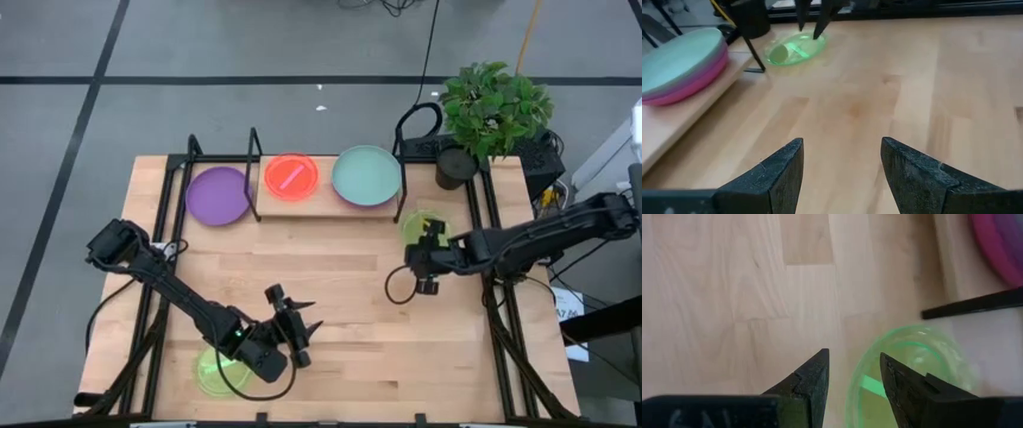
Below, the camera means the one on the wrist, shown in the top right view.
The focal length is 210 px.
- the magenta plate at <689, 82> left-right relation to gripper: left
